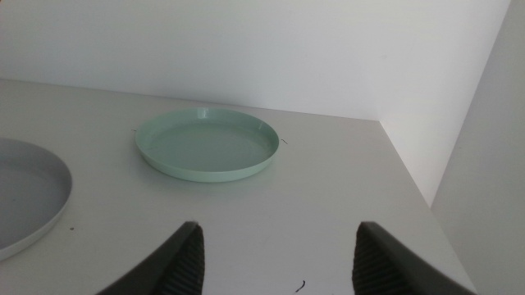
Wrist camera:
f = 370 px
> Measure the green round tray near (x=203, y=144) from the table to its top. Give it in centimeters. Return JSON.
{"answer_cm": 1.7}
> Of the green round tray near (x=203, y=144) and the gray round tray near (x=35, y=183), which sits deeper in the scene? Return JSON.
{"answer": "green round tray"}
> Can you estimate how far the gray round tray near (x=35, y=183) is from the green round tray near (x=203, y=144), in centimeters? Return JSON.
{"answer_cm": 19.7}
